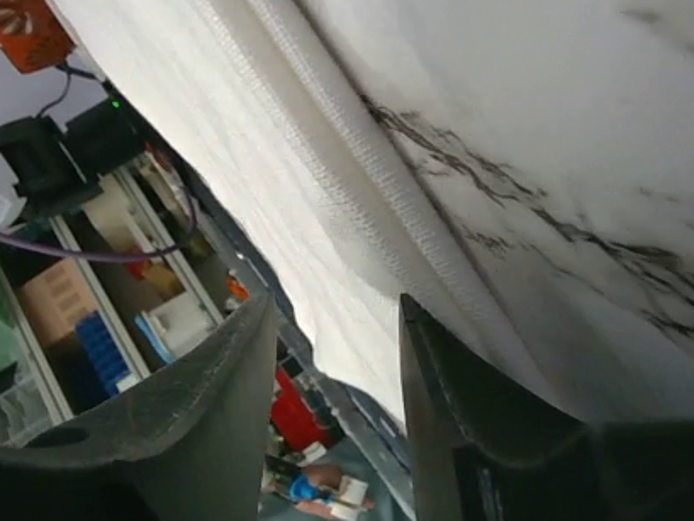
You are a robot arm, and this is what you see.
i need the depth for the spot at pixel (26, 128)
Use a full sentence.
The spot at pixel (26, 128) is at a depth of 23.8 in.

Tell me the distance from the viewpoint to the spot at pixel (168, 447). Use a full sentence.
The range from the camera to the spot at pixel (168, 447) is 2.8 in.

Taking 17 in as the threshold, is the spot at pixel (87, 177) beyond it from the camera?
Yep

Quick one: the spot at pixel (207, 272) nearer the lens than the spot at pixel (153, 455)?
Nope

Camera distance of the spot at pixel (43, 102)? Use a full sentence.
The distance between the lens and the spot at pixel (43, 102) is 36.0 in.

how far the spot at pixel (87, 177) from the spot at pixel (26, 128)
Use a full sentence.
distance from the spot at pixel (87, 177) to the spot at pixel (26, 128) is roughly 2.7 in

Along the viewing direction, how far away is the spot at pixel (548, 156)? Use a full sentence.
The image puts the spot at pixel (548, 156) at a depth of 2.7 in.

